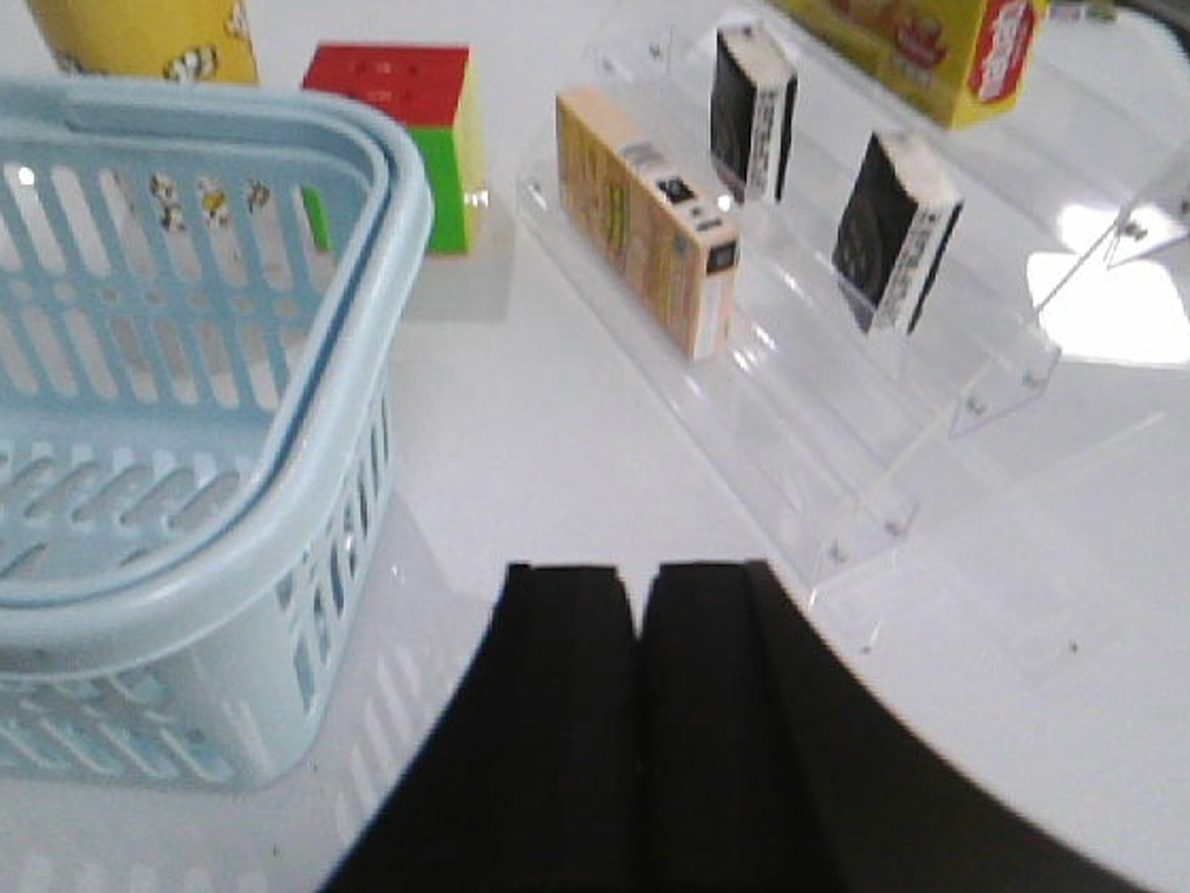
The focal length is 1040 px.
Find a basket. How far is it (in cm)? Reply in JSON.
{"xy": [185, 266], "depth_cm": 44.7}
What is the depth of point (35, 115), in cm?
39.9
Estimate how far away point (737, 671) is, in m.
0.09
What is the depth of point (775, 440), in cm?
52.1
